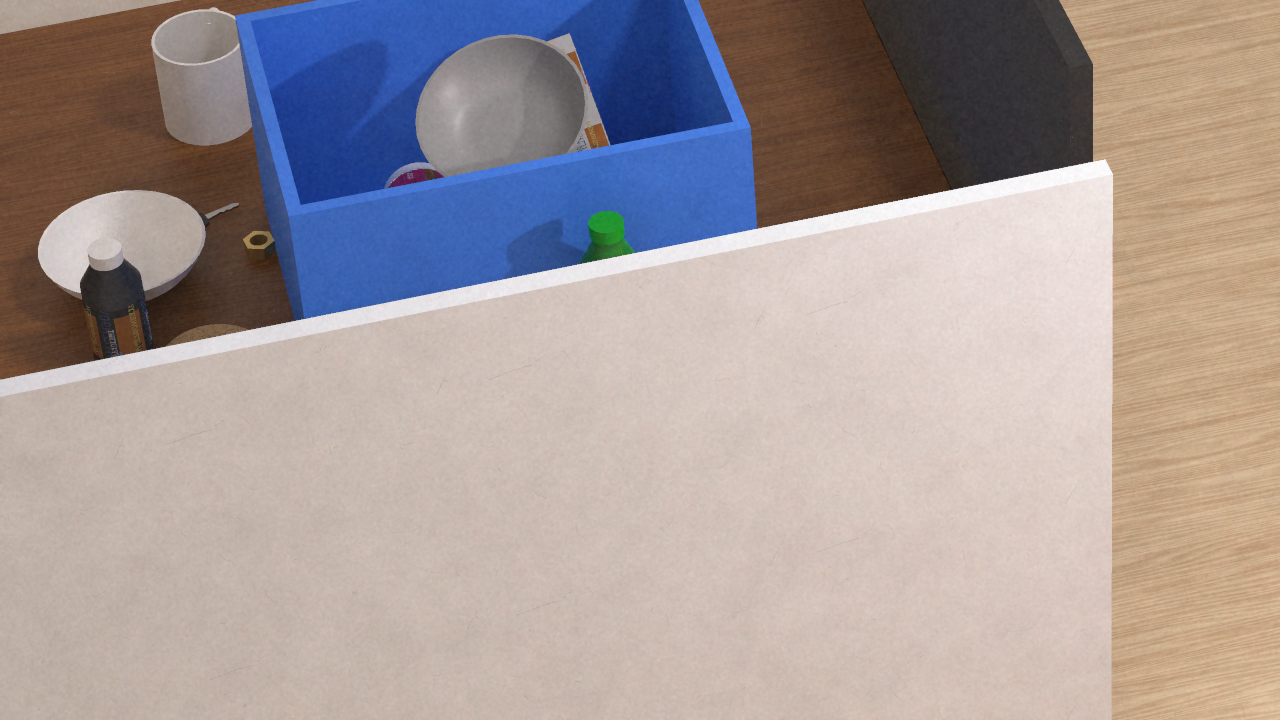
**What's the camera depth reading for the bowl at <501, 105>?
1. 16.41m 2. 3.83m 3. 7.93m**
2

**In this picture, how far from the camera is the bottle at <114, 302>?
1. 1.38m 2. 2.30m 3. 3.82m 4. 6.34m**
3

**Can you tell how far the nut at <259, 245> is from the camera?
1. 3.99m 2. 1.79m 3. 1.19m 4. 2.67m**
1

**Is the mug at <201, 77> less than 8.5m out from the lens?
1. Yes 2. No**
1

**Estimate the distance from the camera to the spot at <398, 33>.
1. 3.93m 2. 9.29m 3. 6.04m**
1

